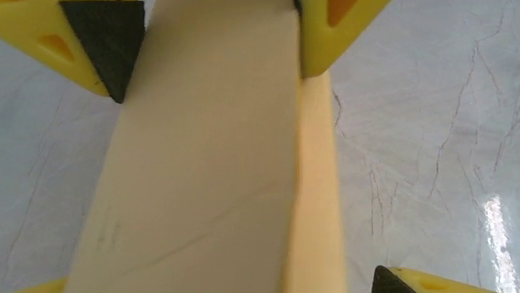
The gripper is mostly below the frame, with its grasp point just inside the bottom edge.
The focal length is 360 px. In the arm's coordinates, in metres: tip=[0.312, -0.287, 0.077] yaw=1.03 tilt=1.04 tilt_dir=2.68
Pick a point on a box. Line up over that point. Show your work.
Box: pixel (207, 206)
Where the gripper would land: (251, 287)
Offset right in the image: about -0.001 m
Offset up in the image: about 0.002 m
Image right, in the arm's axes = (cos(yaw), sin(yaw)) = (cos(1.03), sin(1.03)) = (0.515, 0.857)
Image up, in the arm's axes = (-sin(yaw), cos(yaw)) = (-0.857, 0.515)
Move = offset right * image right + offset up * image up = -0.001 * (0.515, 0.857) + 0.002 * (-0.857, 0.515) = (-0.002, 0.000) m
Goal = tip + move = (0.312, -0.287) + (-0.002, 0.000) = (0.310, -0.287) m
Length of the move = sqrt((-0.002)^2 + 0.000^2) = 0.002 m
Lined up already (within 0.02 m)? 0.002 < 0.02, so yes
